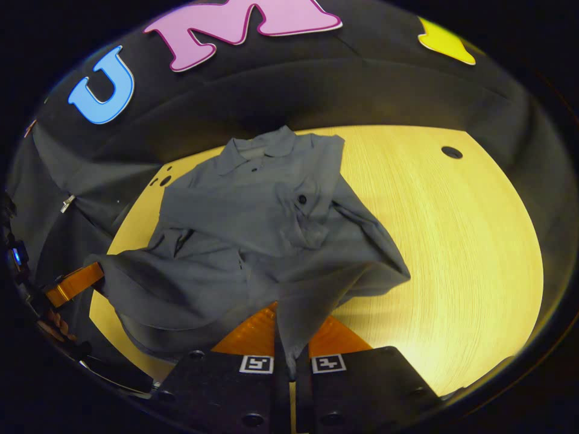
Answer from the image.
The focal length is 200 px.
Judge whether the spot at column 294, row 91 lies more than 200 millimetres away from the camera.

yep

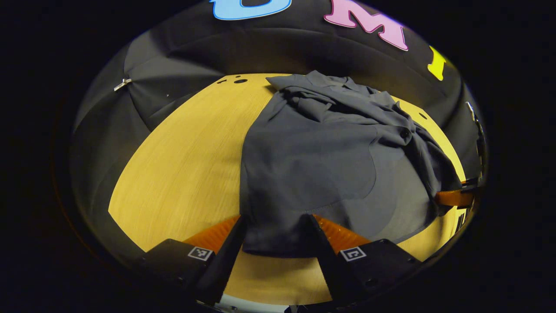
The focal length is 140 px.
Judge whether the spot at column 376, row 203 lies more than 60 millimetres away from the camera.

yep

